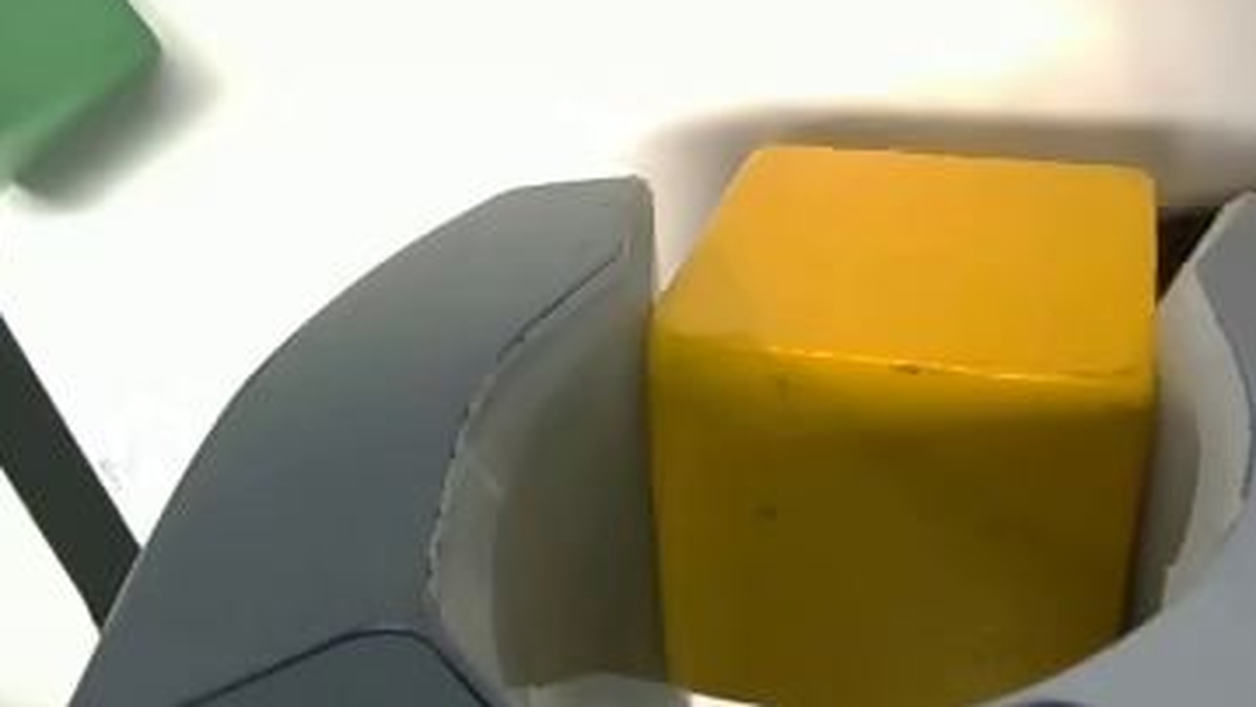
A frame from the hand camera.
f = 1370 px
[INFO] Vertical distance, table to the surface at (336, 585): 4 inches
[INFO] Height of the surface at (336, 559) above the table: 4 inches
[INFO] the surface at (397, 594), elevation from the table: 4 inches
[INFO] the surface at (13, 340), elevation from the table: 0 inches
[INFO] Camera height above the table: 6 inches
